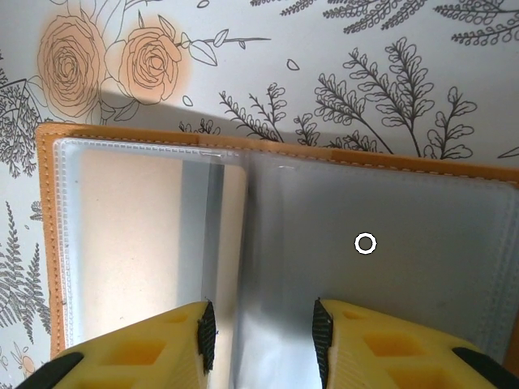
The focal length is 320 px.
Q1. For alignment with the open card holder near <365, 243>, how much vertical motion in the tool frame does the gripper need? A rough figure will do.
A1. Up by 1 inch.

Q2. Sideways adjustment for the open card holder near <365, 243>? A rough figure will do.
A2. Right by 1 inch.

